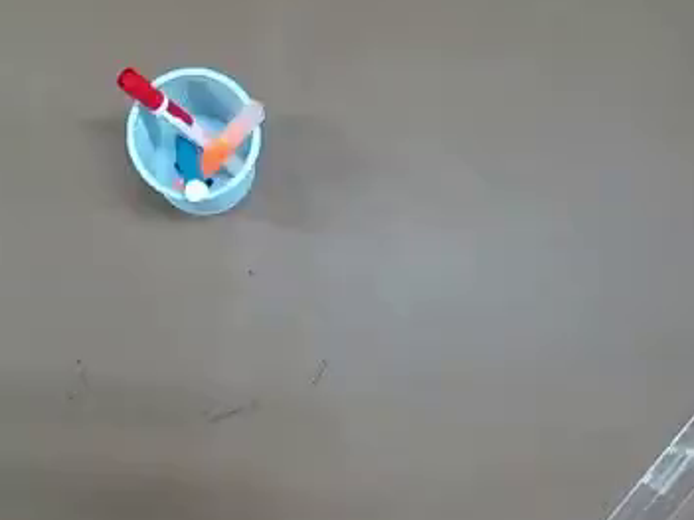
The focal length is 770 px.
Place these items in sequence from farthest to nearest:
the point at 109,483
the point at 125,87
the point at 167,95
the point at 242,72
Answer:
the point at 242,72, the point at 109,483, the point at 167,95, the point at 125,87

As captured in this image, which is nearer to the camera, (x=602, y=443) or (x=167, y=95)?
(x=167, y=95)

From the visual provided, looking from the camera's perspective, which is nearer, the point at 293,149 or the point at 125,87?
the point at 125,87

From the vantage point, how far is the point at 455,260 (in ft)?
2.08

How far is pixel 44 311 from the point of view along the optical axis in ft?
1.98

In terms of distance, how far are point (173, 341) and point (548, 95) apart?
0.37m

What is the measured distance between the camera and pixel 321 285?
2.042 feet

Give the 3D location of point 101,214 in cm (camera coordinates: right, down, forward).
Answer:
(-19.7, -3.6, 61.3)

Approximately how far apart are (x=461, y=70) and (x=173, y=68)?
235 millimetres

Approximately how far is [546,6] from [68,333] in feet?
1.55

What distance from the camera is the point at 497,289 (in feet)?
2.08

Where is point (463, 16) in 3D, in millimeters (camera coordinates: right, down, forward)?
(95, -198, 651)

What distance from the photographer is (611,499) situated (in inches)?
24.62

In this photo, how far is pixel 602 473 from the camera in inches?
24.67

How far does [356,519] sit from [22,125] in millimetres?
416

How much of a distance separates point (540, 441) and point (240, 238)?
0.30m

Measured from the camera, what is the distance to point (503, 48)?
2.136 ft

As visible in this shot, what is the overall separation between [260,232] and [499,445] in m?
0.26

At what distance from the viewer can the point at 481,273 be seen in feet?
2.08

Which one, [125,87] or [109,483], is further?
[109,483]

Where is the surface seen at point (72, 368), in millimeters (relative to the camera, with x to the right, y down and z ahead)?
(-220, 87, 600)

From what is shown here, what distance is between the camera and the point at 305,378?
61.5 centimetres

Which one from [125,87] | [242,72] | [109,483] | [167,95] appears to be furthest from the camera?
[242,72]
